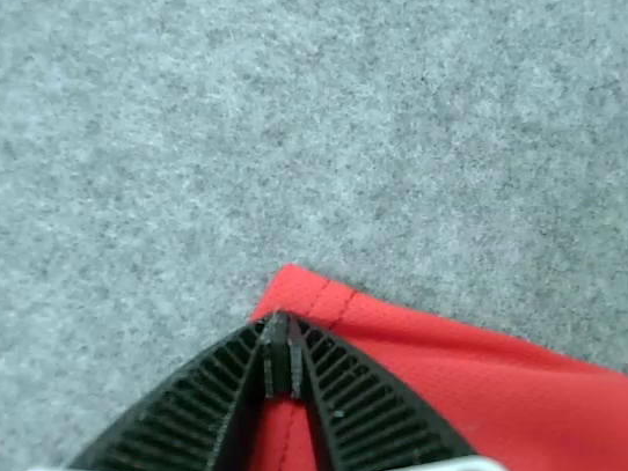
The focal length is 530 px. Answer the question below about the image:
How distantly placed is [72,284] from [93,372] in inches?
0.82

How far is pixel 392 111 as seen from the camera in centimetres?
13.8

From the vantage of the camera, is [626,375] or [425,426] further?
[626,375]

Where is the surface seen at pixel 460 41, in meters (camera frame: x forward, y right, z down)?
(0.143, 0.040, -0.053)

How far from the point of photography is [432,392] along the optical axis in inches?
4.63

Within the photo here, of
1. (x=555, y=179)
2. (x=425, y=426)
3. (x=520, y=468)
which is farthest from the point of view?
(x=555, y=179)

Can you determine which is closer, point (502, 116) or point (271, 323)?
point (271, 323)

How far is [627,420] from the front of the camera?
115 millimetres

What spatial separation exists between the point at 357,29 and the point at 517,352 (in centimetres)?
9.1

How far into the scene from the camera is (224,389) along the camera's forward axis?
9.8 centimetres

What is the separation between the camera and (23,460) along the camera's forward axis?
0.12 metres

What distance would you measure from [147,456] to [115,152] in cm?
7.6

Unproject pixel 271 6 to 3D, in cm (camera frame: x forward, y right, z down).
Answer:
(14.1, -1.1, -6.1)

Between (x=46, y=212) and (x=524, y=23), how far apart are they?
13.4 centimetres

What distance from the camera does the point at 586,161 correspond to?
140mm

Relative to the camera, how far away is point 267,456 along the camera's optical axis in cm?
11.3

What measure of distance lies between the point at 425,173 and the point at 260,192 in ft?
0.14

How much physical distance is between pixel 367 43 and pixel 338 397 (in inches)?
3.64

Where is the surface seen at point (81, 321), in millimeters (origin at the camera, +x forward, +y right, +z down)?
(122, -53, 20)

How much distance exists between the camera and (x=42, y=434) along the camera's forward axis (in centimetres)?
11.7

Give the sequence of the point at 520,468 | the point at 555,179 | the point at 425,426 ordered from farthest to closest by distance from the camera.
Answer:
the point at 555,179, the point at 520,468, the point at 425,426

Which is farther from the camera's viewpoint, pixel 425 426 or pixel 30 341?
pixel 30 341

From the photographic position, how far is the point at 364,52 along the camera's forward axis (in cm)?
14.0
